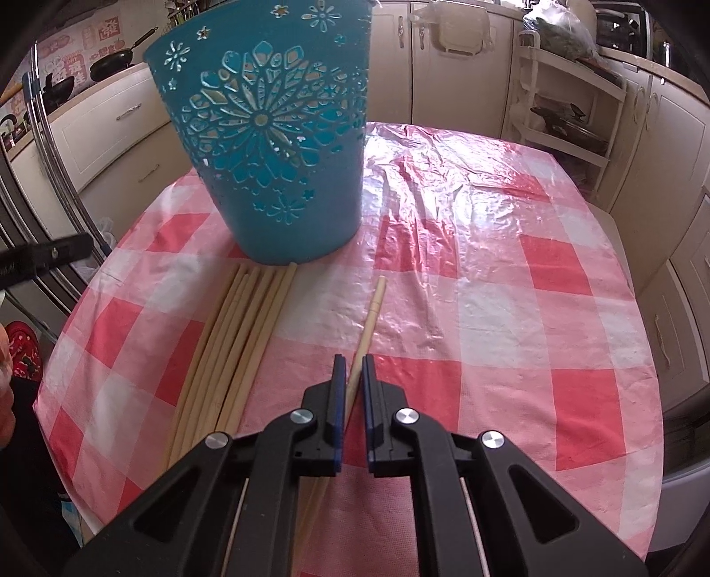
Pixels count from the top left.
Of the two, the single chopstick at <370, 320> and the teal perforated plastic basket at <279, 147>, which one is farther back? The single chopstick.
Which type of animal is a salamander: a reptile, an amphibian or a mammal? An amphibian
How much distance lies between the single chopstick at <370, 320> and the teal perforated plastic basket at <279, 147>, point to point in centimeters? 10.0 cm.
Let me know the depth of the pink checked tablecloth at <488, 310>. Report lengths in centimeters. 14.4 cm.
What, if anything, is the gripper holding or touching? The gripper's fingers appear to be closed around a thin wooden stick.
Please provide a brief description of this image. A black two-fingered gripper is positioned over a table in a kitchen, where several thin wooden sticks lie near a decorative container.
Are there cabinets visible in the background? Yes, there are pale cabinets in the background.
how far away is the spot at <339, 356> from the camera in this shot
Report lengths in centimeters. 12.3 cm.
